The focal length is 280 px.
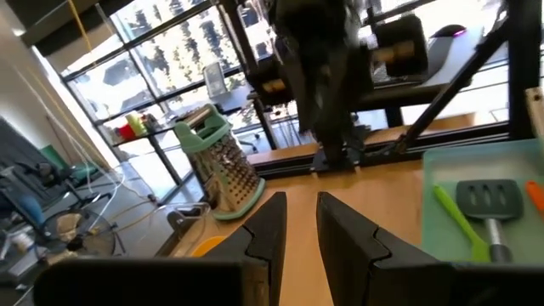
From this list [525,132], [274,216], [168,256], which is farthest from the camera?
[168,256]

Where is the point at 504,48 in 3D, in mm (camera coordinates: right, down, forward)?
(385, -179, 456)

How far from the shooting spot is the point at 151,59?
386.4cm

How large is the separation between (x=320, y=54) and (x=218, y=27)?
11.506ft

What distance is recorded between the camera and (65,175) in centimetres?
362.0

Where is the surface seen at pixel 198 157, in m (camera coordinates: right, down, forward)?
(-0.169, 0.004, 0.612)

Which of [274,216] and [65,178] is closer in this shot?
[274,216]

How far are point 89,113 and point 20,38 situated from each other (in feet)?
4.319

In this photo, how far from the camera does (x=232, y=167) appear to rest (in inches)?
25.48

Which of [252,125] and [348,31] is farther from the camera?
[252,125]

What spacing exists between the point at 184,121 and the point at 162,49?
3.696m

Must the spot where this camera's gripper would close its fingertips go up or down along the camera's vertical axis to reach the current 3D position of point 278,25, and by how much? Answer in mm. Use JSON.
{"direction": "up", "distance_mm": 149}

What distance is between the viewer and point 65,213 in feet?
7.257

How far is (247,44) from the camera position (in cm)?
110.5

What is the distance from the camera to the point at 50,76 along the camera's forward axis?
4261mm

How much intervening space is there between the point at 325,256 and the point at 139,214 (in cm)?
337.3

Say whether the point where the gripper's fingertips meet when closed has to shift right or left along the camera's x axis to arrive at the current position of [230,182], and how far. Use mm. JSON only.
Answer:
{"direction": "left", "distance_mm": 111}

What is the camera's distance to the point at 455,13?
2.428m

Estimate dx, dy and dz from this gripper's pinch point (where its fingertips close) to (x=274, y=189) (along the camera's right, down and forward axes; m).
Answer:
(-0.011, 0.068, 0.612)

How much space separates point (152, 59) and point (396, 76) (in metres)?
4.227

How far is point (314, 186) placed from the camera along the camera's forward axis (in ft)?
2.171

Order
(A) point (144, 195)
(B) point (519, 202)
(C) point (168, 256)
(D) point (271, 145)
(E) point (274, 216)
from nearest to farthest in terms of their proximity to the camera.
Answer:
(E) point (274, 216) < (B) point (519, 202) < (C) point (168, 256) < (D) point (271, 145) < (A) point (144, 195)

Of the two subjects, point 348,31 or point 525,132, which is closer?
point 348,31

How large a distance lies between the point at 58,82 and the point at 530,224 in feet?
18.510

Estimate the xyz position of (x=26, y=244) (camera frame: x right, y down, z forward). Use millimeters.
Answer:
(-2430, 870, 2672)

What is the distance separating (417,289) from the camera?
43 mm

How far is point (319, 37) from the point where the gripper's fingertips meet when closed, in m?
0.218
